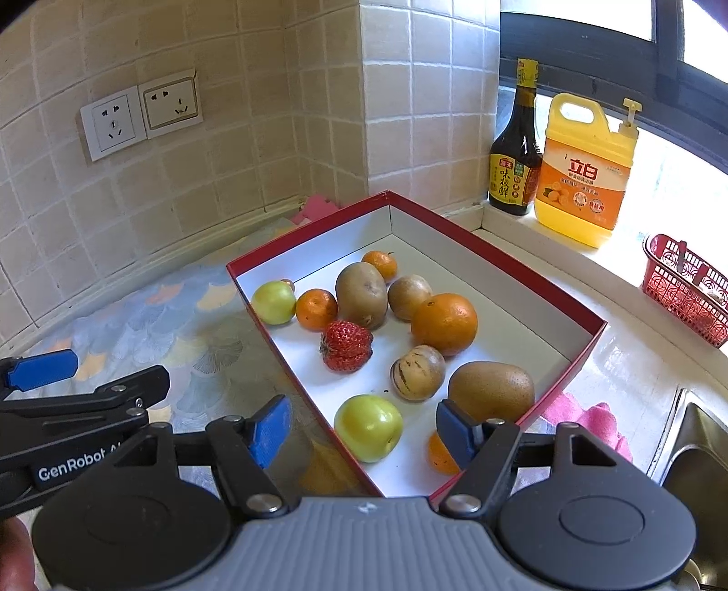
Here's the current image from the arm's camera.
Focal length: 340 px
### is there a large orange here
Yes.

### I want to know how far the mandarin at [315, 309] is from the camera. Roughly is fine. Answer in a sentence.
It's about 0.33 m away.

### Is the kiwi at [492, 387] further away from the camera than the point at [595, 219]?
No.

